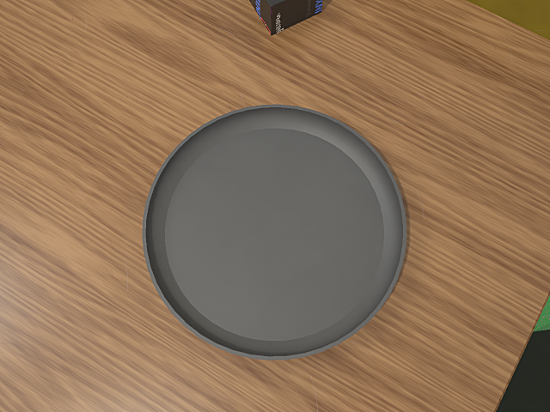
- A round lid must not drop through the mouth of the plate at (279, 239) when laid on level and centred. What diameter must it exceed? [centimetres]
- 19 cm
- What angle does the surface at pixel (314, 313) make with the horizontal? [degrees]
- 0°
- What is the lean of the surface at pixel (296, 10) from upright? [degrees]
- 0°
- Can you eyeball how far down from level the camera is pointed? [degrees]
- 73°
